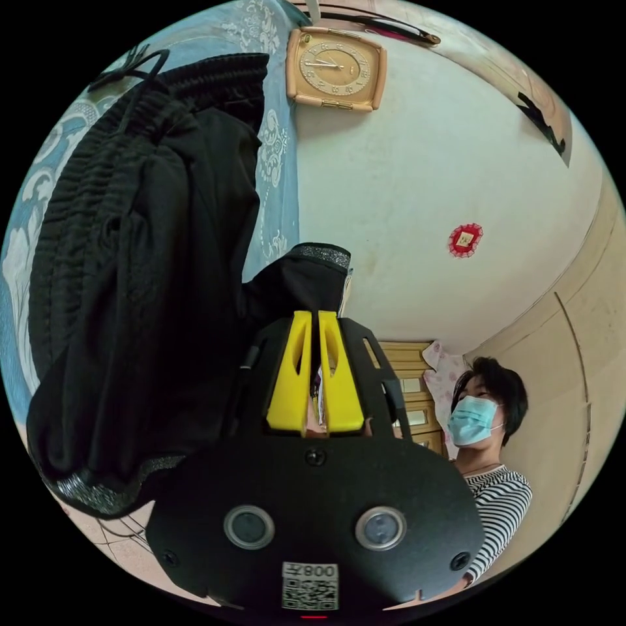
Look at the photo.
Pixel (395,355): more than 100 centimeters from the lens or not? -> Yes.
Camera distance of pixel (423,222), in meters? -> About 0.943 meters.
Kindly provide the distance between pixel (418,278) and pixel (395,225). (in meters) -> About 0.562 meters.
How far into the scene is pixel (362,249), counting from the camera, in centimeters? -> About 118.6 centimeters.
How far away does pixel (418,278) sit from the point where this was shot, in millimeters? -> About 1362 millimeters.
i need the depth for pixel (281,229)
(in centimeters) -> About 67.6 centimeters.
